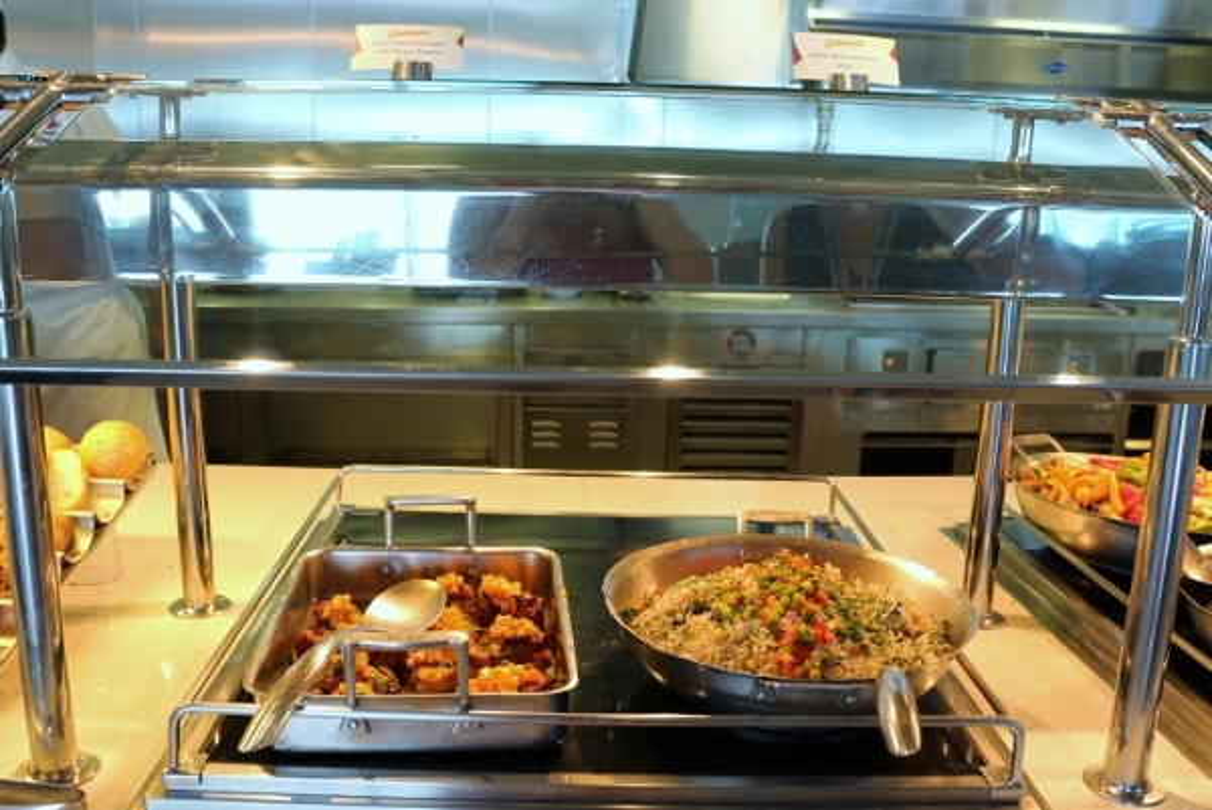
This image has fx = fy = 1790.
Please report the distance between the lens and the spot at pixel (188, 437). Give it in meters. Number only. 1.82
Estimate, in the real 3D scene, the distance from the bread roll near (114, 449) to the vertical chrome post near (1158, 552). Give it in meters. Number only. 1.18
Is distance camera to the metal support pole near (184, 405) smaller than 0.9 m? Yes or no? no
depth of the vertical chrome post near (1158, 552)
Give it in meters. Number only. 1.50
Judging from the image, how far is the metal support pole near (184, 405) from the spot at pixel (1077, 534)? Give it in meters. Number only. 0.97
